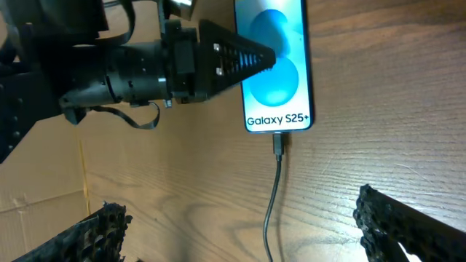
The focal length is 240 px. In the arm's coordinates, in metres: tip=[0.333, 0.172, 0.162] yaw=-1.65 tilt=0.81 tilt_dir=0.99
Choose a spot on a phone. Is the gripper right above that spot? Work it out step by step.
Phone: at (277, 87)
Spot straight below the gripper: (356, 157)
Gap right in the picture ≈ -0.078 m
Gap up in the picture ≈ 0.069 m
Picture right, in the arm's axes = (cos(yaw), sin(yaw)) = (cos(-1.65), sin(-1.65)) = (-0.079, -0.997)
Picture up, in the arm's axes = (-sin(yaw), cos(yaw)) = (0.997, -0.079)
Move = gap right × picture right + gap up × picture up = -0.078 × (-0.079, -0.997) + 0.069 × (0.997, -0.079) = (0.075, 0.072) m
Target = tip + move = (0.333, 0.172) + (0.075, 0.072) = (0.408, 0.244) m
Length of the move = √(0.075² + 0.072²) = 0.104 m
Lined up (within 0.02 m)? 0.104 ≥ 0.02, so no
